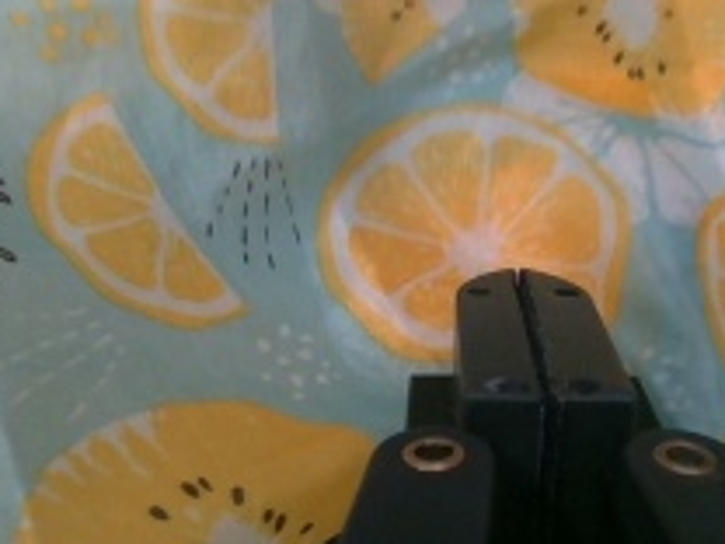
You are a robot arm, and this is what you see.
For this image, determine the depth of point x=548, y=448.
8.0 centimetres
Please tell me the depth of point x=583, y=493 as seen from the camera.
7.8 centimetres
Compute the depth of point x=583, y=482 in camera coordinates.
7.8 centimetres
